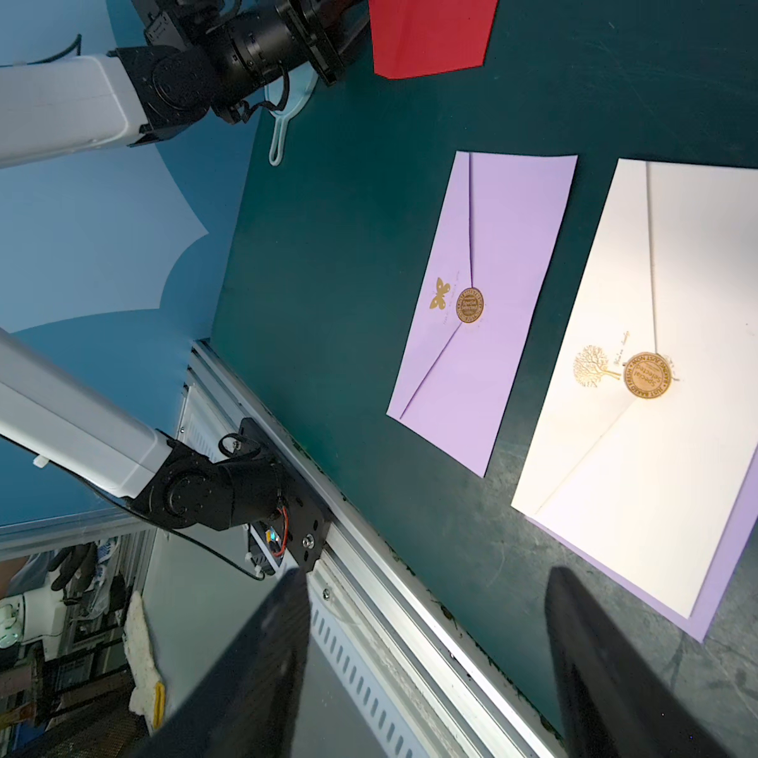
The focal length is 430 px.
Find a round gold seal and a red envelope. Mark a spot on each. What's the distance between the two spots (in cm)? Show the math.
Round gold seal: pixel (646, 372), depth ≈ 25.0 cm
Red envelope: pixel (431, 35), depth ≈ 38.1 cm
Offset in the image plane ≈ 30.1 cm
Depth offset = 38.1 - 25.0 = 13.1 cm
Distance = sqrt(offset in the image plane^2 + depth offset^2) = sqrt(30.1^2 + 13.1^2) = 32.8 cm
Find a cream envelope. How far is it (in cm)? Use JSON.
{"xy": [714, 243], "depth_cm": 23.2}
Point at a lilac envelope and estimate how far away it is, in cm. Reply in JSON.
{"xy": [507, 193], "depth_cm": 32.0}
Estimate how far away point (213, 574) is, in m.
0.597
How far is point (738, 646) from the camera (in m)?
0.216
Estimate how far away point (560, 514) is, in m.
0.276
